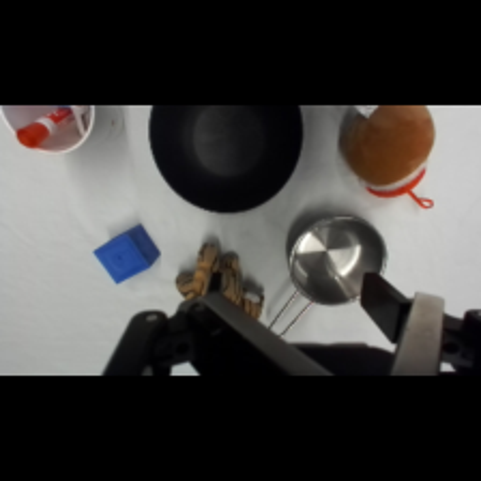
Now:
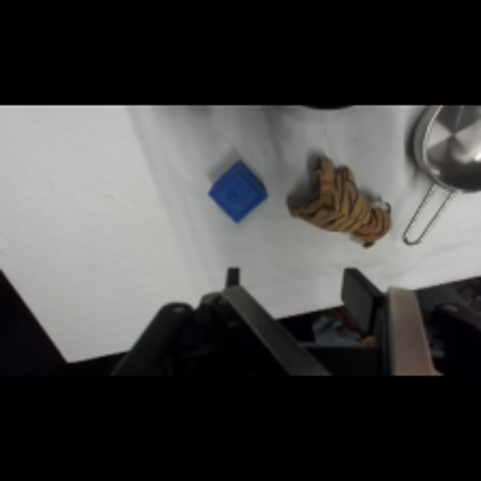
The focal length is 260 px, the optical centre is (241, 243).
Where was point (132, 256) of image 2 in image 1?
[15, 286]
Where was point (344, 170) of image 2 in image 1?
[230, 257]
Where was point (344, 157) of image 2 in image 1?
[235, 245]
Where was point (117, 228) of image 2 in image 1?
[5, 256]
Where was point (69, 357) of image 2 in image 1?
out of view
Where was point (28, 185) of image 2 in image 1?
out of view
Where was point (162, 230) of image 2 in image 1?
[52, 268]
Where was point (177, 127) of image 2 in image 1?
[85, 181]
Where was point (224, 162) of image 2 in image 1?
[125, 222]
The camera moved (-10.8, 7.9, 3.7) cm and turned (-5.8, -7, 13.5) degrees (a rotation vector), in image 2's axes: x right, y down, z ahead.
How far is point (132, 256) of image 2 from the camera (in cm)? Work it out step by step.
Same point in image 1: (15, 286)
Lens distortion: small
With the camera's turn undone = (15, 286) rotated by (5.8, 7, -13.5) degrees = (80, 299)
Disparity in x = 80 - 132 = -52 px
Pixels from centre = 80 - 241 = -161 px
Depth = (focal length * move right - pixels from centre * move ahead) / disparity = (260 * (-10.8) - (-161) * 3.7) / (-52) = (-2808 - (-595.7)) / (-52) = -2212.3 / (-52) = 42.5 cm
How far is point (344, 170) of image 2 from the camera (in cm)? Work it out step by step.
Same point in image 1: (230, 257)
Lens distortion: small
With the camera's turn undone = (230, 257) rotated by (5.8, 7, -13.5) degrees = (262, 229)
Disparity in x = 262 - 344 = -82 px
Pixels from centre = 262 - 241 = 21 px
Depth = (focal length * move right - pixels from centre * move ahead) / disparity = (260 * (-10.8) - 21 * 3.7) / (-82) = (-2808 - 77.7) / (-82) = -2885.7 / (-82) = 35.2 cm
